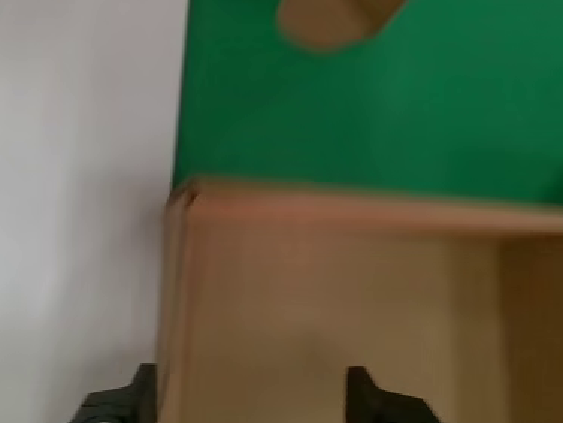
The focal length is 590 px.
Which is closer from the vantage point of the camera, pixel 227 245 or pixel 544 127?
pixel 227 245

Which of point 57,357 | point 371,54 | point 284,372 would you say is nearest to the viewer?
point 57,357

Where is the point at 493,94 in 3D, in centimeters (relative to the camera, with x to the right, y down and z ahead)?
(11.8, -6.6, 33.5)

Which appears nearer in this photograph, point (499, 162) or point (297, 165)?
point (297, 165)

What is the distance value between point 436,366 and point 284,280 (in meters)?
0.085

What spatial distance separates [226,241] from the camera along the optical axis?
10.71 inches

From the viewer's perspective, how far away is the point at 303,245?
28.4 centimetres

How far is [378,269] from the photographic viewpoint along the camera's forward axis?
0.964ft

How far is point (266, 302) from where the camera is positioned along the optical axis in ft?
0.898

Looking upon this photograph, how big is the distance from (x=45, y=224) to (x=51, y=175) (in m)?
0.022

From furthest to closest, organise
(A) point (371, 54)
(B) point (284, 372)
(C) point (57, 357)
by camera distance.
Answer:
(A) point (371, 54) → (B) point (284, 372) → (C) point (57, 357)

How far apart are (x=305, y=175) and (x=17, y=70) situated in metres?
0.145

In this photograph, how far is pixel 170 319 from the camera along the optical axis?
0.251 meters

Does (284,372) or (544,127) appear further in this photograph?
(544,127)

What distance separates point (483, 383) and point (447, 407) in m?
0.023

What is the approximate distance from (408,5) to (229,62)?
0.113 metres

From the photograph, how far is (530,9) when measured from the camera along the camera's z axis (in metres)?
0.355

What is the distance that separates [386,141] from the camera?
309 mm

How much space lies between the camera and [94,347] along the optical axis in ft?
0.806

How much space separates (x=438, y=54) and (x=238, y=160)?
13.4cm

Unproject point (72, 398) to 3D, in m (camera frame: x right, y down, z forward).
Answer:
(-0.086, 0.077, 0.240)

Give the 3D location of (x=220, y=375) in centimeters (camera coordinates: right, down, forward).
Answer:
(-2.7, 7.2, 26.2)

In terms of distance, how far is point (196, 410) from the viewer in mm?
256
